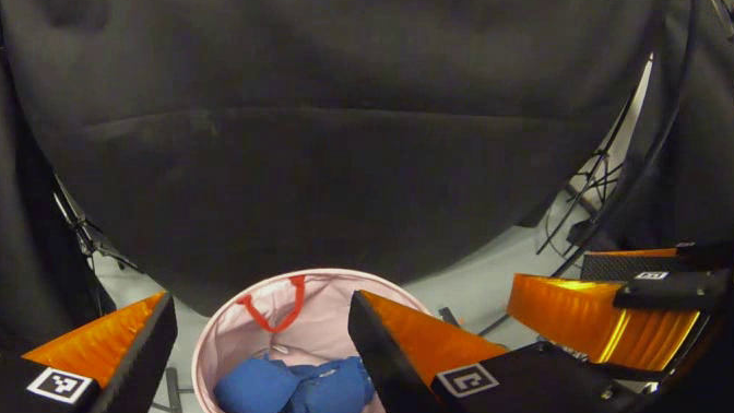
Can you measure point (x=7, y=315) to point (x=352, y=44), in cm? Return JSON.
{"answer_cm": 84.9}

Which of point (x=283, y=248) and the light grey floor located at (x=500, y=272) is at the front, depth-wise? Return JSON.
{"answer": "point (x=283, y=248)"}

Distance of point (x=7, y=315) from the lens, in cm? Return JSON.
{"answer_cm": 37.9}

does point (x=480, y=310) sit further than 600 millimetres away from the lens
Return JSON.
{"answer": true}

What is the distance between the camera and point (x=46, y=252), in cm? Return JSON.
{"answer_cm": 48.4}

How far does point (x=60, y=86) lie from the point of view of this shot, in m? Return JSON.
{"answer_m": 0.354}

